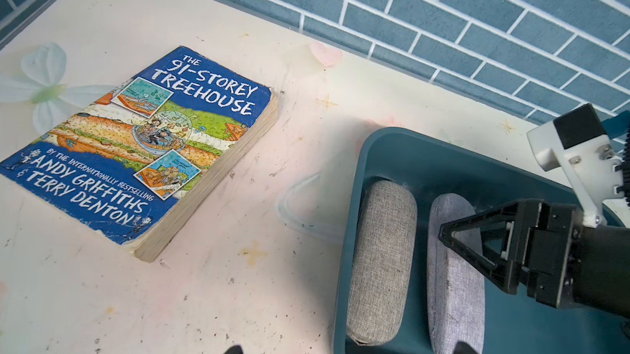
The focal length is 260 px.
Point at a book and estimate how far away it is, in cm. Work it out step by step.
Location: (127, 166)
Edges: (72, 216), (209, 59)
Apparent size = √((209 - 72)² + (216 - 59)²) = 208 px
Actual size ≈ 19.6 cm
Depth = focal length · actual size / apparent size = 260 · 19.6 / 208 = 24.5 cm
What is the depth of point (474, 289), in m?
0.233
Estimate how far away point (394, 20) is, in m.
0.416
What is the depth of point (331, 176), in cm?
31.8
